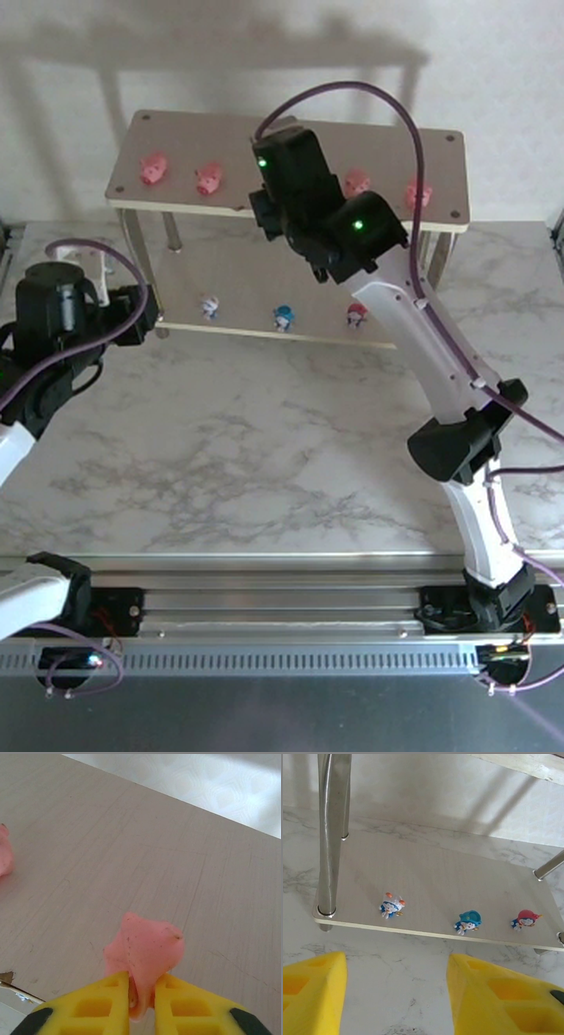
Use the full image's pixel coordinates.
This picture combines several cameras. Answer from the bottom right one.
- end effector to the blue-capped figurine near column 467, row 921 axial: 22.9cm
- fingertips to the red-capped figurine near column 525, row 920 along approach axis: 26.7cm
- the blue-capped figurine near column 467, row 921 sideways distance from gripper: right by 10.9cm
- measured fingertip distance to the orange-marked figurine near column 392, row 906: 24.7cm
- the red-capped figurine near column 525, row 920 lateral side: right
